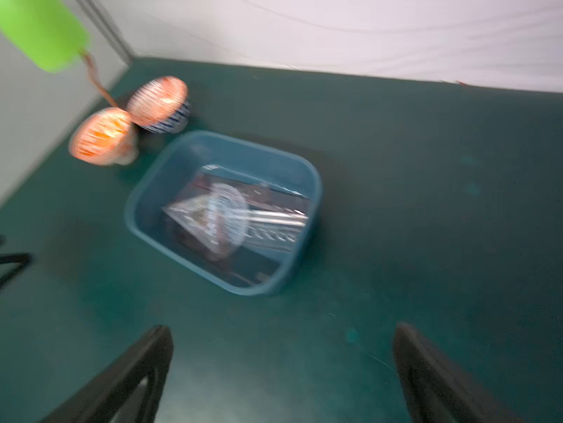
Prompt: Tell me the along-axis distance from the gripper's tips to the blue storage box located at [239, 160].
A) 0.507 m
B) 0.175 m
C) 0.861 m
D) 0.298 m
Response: D

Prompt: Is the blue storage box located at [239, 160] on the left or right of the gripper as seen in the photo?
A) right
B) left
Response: B

